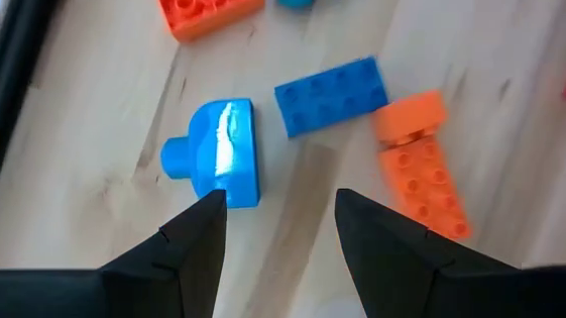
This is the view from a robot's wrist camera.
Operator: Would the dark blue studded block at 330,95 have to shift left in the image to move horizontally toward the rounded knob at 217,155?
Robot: yes
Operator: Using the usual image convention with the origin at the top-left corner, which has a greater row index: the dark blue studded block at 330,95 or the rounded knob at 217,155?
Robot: the rounded knob
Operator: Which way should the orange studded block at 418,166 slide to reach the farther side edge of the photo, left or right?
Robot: left
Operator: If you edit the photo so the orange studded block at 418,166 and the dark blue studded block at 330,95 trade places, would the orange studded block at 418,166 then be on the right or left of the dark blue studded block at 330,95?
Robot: left
